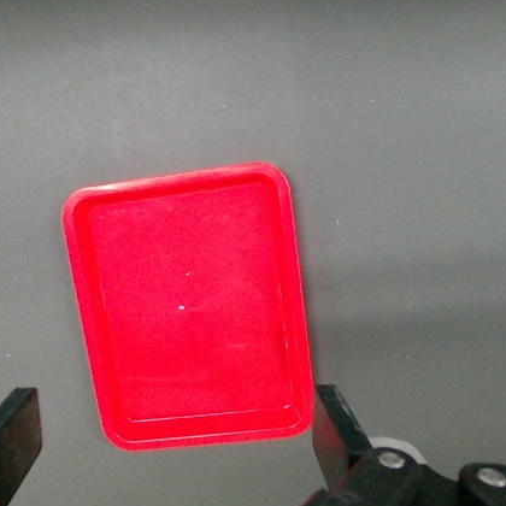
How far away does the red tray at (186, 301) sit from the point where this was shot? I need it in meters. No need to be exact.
About 0.58 m
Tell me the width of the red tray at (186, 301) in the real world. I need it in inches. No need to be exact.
About 11 in
